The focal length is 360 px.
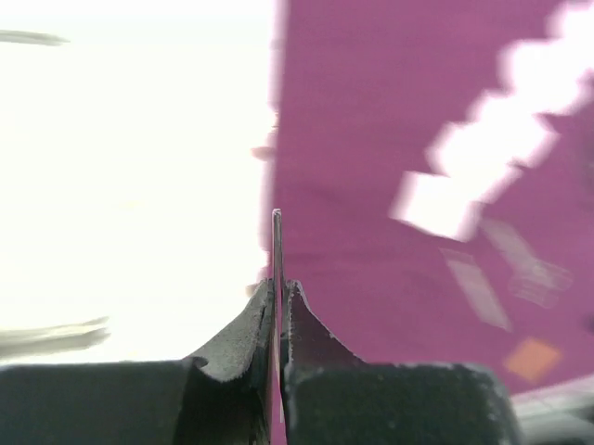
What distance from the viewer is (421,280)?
368 millimetres

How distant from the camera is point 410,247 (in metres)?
0.356

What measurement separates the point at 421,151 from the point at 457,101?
2.40 inches

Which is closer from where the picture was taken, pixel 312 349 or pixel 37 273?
pixel 312 349

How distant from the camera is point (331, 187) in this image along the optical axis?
31.5 cm

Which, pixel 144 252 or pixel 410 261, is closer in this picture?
pixel 144 252

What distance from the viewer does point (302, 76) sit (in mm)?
289

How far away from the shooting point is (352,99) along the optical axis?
1.008 ft

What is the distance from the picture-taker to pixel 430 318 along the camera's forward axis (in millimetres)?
381

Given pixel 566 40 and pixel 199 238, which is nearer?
pixel 199 238

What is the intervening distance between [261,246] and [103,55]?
17.6cm

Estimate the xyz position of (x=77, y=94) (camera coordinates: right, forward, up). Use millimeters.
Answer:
(-150, 238, 88)

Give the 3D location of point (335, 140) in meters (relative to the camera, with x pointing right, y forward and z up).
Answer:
(0.028, 0.308, 0.072)

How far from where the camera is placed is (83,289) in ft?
0.853

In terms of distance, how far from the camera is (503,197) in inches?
15.30

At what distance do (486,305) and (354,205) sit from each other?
0.214 meters

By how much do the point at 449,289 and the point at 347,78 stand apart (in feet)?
0.788

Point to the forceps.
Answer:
(277, 246)
